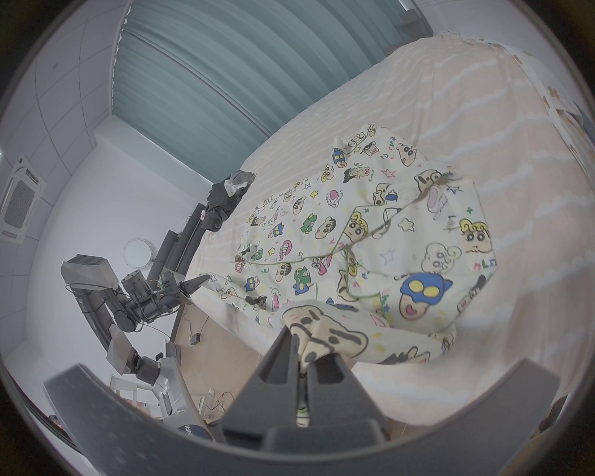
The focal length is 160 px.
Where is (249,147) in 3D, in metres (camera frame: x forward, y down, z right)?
(1.815, -1.143, -0.606)

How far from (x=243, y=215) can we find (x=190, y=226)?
6.968ft

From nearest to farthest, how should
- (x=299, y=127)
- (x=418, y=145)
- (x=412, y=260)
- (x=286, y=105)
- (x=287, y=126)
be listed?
(x=412, y=260)
(x=418, y=145)
(x=299, y=127)
(x=287, y=126)
(x=286, y=105)

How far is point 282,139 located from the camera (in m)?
0.955

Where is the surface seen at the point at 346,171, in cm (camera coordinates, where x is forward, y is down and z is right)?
(32.3, -14.5, 10.8)

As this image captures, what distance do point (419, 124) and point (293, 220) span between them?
0.355m

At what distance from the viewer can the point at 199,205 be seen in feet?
7.891

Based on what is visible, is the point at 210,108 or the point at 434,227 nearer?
the point at 434,227

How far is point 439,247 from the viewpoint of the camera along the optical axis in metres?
0.153

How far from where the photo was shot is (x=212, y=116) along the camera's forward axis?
1.454 m

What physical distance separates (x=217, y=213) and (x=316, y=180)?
689 mm

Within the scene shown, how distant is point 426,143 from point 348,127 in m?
0.299

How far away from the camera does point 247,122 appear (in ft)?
4.911

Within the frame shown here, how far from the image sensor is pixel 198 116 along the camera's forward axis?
145.1 centimetres

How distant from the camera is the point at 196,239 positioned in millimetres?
2284

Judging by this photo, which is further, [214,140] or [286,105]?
[214,140]

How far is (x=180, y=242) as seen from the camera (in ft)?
6.998

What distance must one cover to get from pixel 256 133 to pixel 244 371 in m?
2.200

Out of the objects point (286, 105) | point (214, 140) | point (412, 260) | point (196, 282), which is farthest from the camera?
point (214, 140)

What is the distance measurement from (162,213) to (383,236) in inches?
117.90

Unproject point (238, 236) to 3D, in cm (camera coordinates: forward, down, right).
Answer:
(62.4, -0.6, -23.4)

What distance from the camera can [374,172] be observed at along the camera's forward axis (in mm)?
264
